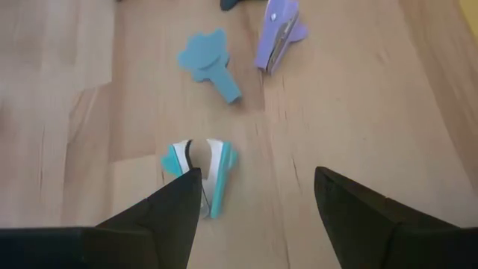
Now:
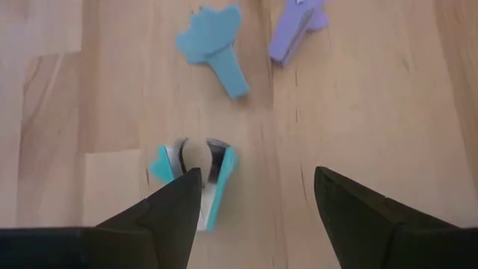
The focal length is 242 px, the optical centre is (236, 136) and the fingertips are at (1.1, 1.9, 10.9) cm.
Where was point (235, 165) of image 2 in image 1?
[234, 160]
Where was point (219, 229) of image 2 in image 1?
[223, 218]
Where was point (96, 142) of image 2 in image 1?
[122, 151]
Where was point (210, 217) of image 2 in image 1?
[214, 206]
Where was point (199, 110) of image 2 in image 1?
[203, 116]
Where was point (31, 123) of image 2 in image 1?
[74, 141]
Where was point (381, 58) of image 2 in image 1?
[358, 57]
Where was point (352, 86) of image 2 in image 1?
[333, 83]
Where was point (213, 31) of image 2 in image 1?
[205, 49]
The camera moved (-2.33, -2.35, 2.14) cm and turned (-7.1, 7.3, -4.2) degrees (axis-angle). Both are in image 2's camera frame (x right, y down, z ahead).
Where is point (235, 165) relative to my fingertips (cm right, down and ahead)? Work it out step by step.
In image 1: (234, 160)
Lens distortion: small
Corrected for the turn = (234, 160) rotated by (7.1, -7.3, 4.2) degrees = (202, 129)
Disparity in y = 129 - 165 = -36 px
Pixels from centre = 129 - 136 = -7 px
Depth = (focal length * move down - pixels from centre * move ahead) / disparity = (242 * (-2.35) - (-7) * 2.14) / (-36) = (-568.7 - (-14.98)) / (-36) = -553.72 / (-36) = 15.4 cm
Right of the camera = (x - centre x) * depth / focal length = (235 - 236) * 15.4 / 242 = -0.1 cm
Down from the camera = (y - centre y) * depth / focal length = (165 - 136) * 15.4 / 242 = 1.8 cm
From the fingertips = (right, down, depth) - fingertips = (-0.1, 1.8, 15.4) - (1.1, 1.9, 10.9) = (-1.2, -0.1, 4.5) cm
Is that point where the fingertips would close? no
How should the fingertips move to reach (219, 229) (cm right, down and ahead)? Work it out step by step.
In image 1: (223, 218)
Lens distortion: small
Corrected for the turn = (223, 218) rotated by (7.1, -7.3, 4.2) degrees = (188, 185)
Disparity in y = 185 - 229 = -44 px
Pixels from centre = 185 - 136 = 49 px
Depth = (focal length * move down - pixels from centre * move ahead) / disparity = (242 * (-2.35) - 49 * 2.14) / (-44) = (-568.7 - 104.86) / (-44) = -673.56 / (-44) = 15.3 cm
Right of the camera = (x - centre x) * depth / focal length = (219 - 236) * 15.3 / 242 = -1.1 cm
Down from the camera = (y - centre y) * depth / focal length = (229 - 136) * 15.3 / 242 = 5.9 cm
From the fingertips = (right, down, depth) - fingertips = (-1.1, 5.9, 15.3) - (1.1, 1.9, 10.9) = (-2.2, 4.0, 4.4) cm
Is that point where the fingertips would close? no
